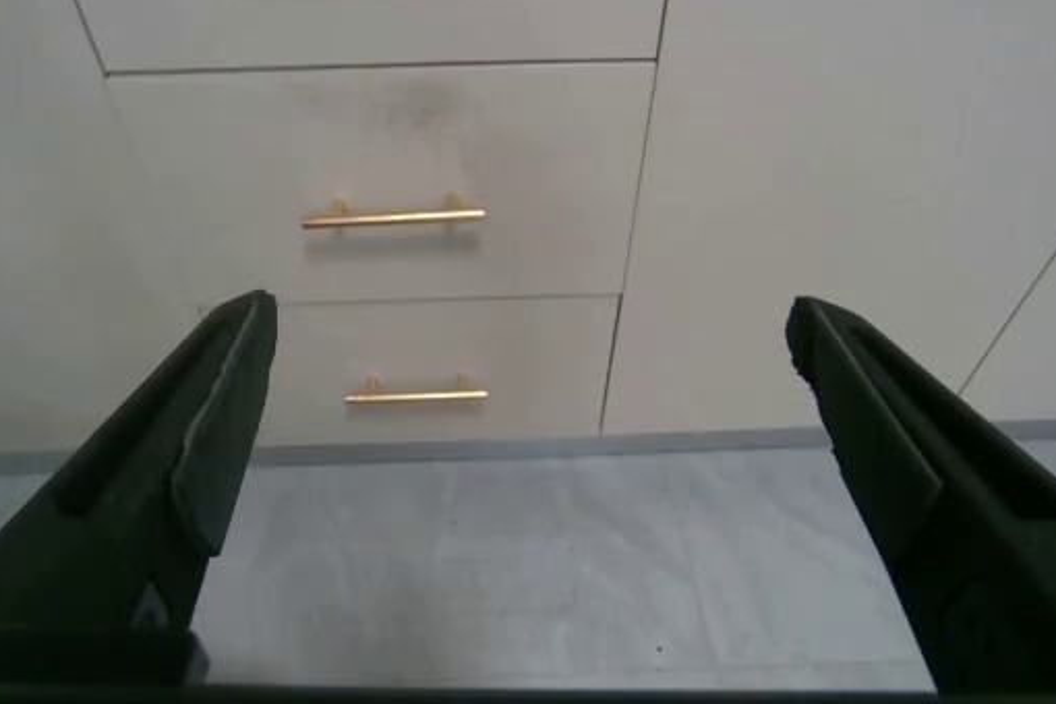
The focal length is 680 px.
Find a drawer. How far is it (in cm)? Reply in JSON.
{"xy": [264, 143], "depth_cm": 54.5}
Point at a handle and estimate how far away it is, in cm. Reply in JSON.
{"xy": [460, 214], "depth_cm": 58.5}
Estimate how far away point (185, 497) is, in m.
0.09
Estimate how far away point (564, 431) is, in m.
0.85
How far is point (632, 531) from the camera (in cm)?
76.4
